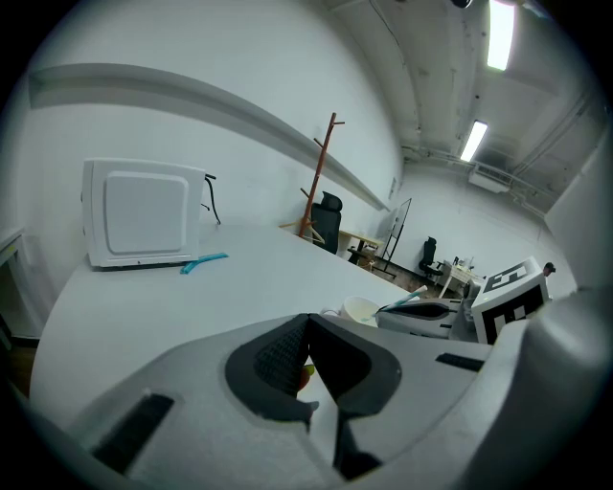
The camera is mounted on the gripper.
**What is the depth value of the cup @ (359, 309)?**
~0.23 m

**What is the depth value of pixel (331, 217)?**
~1.50 m

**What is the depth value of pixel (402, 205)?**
~3.26 m

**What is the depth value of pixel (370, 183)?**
~2.03 m

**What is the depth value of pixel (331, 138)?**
~1.13 m

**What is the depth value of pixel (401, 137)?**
~2.40 m

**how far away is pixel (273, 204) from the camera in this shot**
~1.14 m

